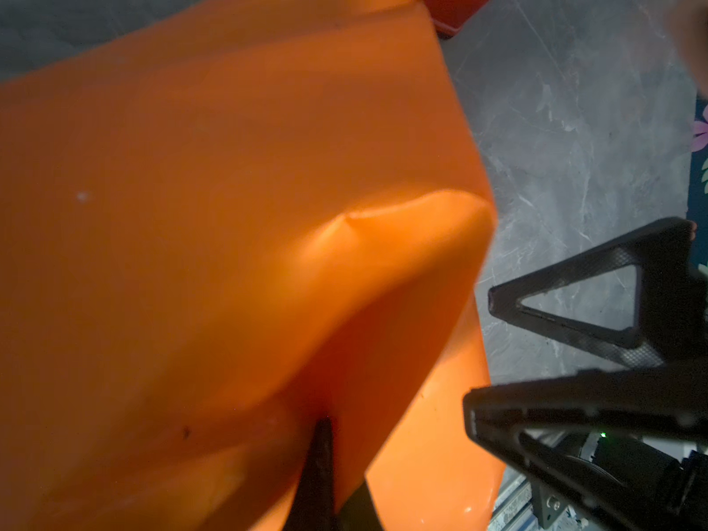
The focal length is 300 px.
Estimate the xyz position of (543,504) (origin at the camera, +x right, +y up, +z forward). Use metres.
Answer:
(0.195, -0.231, 0.315)

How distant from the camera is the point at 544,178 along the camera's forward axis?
25.5cm

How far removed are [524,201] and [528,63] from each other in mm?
94

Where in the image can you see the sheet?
(202,229)

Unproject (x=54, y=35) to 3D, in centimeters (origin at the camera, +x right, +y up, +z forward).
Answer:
(-11.2, 8.1, 10.5)

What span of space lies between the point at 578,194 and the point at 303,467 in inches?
12.59

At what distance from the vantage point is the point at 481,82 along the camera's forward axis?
20.8 centimetres

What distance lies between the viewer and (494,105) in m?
0.217

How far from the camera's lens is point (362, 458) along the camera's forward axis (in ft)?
0.249

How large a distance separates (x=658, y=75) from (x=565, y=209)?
0.199m

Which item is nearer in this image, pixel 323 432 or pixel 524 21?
pixel 323 432

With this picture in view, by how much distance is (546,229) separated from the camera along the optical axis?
26.5cm

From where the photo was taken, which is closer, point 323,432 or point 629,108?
point 323,432

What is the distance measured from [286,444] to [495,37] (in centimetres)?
25.8

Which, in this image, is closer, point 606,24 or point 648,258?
point 648,258

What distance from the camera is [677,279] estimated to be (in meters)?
0.126

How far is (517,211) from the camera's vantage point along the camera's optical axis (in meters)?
0.243

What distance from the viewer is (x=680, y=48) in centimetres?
34.6
